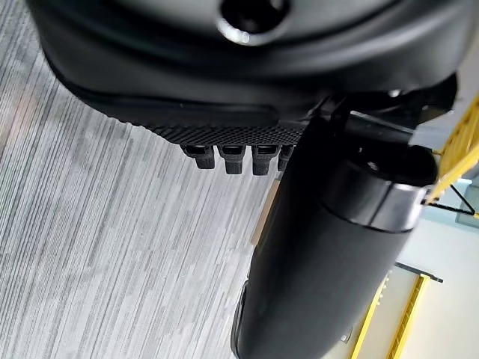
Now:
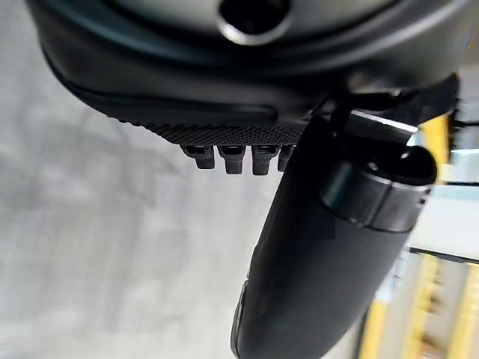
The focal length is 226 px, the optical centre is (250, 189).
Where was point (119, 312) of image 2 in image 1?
[94, 247]
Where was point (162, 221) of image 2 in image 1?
[144, 173]
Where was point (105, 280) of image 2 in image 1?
[88, 217]
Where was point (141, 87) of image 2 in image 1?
on the gripper
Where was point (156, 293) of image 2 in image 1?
[128, 237]
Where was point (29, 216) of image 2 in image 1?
[32, 143]
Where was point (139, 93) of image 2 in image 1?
on the gripper
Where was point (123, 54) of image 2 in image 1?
on the gripper
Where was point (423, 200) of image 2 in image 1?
on the gripper
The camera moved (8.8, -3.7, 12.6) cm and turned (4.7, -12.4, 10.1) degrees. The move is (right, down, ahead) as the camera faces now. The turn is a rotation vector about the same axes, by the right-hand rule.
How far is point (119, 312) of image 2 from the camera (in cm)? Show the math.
Match in image 1: (94, 247)
Lens distortion: small
Corrected for the turn = (94, 247) rotated by (-4.7, 12.4, -10.1) degrees = (167, 280)
Disparity in x = 167 − 119 = 48 px
Pixels from centre = 167 − 250 = -83 px
Depth = (focal length × move right − pixels from centre × move ahead) ÷ disparity = (226 × 8.8 − (-83) × 12.6) ÷ 48 = (1988.8 − (-1045.8)) ÷ 48 = 3034.6 ÷ 48 = 63.2 cm
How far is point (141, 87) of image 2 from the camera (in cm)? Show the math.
Match in image 1: it moves with the camera, so can't triangulate
Depth by eye ≈ 5.2 cm
